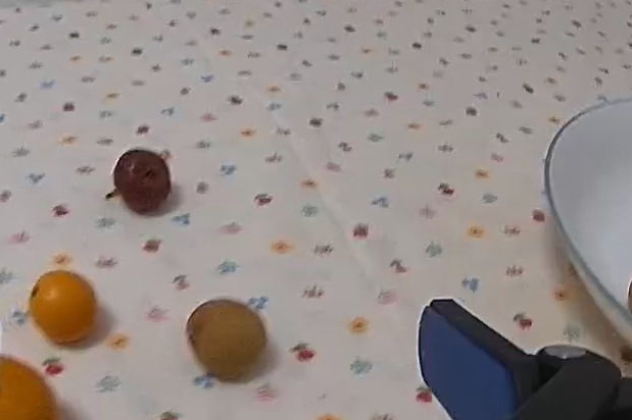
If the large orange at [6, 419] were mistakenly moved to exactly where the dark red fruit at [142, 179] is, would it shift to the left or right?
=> right
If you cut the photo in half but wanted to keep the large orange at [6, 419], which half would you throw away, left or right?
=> right
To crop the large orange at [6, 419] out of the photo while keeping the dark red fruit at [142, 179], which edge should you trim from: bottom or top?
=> bottom
